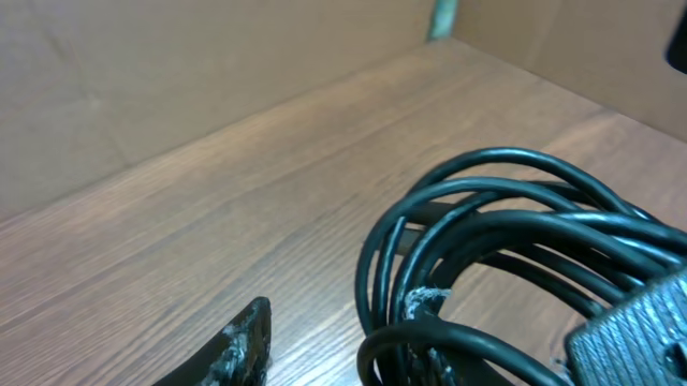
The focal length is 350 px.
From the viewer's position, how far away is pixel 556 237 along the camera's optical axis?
0.09 metres

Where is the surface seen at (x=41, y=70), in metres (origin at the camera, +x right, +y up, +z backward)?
(-0.349, 0.142, -0.398)

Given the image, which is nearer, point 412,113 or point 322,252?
point 322,252

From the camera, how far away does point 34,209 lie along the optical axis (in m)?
0.47

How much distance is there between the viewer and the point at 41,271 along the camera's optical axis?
410 millimetres

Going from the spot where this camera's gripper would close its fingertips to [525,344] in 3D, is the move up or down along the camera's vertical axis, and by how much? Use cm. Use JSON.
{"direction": "down", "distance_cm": 12.3}

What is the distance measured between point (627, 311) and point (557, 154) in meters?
0.57

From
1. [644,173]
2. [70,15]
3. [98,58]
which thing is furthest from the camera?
[644,173]

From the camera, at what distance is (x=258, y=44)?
0.55 metres

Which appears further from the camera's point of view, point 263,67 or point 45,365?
point 263,67

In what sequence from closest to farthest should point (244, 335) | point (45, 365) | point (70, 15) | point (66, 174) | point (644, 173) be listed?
point (244, 335)
point (45, 365)
point (70, 15)
point (66, 174)
point (644, 173)

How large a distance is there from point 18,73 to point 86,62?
6.5cm

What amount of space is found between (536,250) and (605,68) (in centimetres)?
70.3

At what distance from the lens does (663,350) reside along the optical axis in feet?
0.21

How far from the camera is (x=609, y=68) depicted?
612 millimetres

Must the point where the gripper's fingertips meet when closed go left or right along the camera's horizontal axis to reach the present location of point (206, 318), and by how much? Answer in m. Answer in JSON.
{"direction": "left", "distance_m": 0.148}

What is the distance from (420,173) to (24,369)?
508mm

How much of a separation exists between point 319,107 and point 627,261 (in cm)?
58.8

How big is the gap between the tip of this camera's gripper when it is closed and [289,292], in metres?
0.32

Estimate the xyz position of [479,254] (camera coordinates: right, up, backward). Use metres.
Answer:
(0.041, -0.019, -0.106)

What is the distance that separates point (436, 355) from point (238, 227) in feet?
1.36

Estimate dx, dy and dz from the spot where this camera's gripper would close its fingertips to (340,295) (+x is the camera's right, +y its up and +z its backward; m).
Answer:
(-0.003, -0.081, -0.299)

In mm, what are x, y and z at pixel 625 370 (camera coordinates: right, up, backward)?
(55, -35, -68)

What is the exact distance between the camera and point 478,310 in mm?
384

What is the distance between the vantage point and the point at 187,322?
37.2 centimetres

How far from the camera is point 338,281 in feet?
1.33

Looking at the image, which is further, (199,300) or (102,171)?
(102,171)
